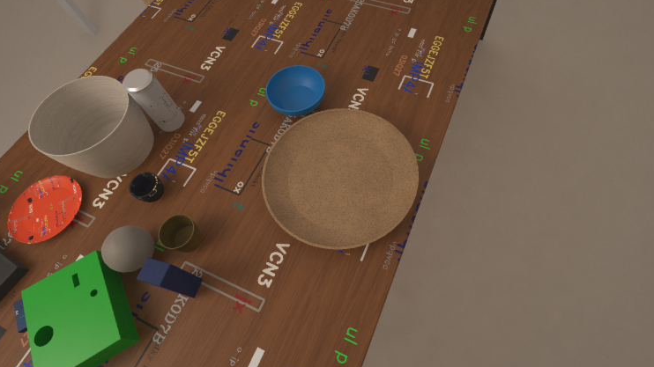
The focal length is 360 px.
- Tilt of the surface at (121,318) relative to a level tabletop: 90°
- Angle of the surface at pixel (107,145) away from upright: 2°
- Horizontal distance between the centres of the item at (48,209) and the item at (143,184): 195 millimeters
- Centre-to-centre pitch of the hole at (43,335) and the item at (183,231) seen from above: 223 millimeters
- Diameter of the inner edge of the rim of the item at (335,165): 267 millimeters
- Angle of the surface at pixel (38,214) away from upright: 90°
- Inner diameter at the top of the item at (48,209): 130 millimeters
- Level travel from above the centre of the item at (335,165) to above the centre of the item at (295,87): 204 millimeters
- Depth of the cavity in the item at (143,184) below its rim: 33 millimeters
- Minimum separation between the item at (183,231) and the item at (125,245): 18 millimeters
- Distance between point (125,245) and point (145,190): 145 millimeters
